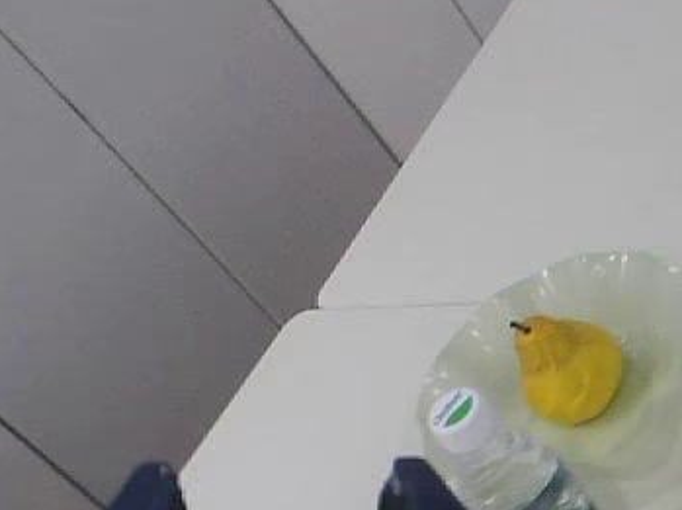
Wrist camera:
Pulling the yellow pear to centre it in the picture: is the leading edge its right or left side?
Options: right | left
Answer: left
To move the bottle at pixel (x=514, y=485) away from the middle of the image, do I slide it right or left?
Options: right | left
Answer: right
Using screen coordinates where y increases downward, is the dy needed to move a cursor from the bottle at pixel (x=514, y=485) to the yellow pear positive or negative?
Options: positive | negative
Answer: negative
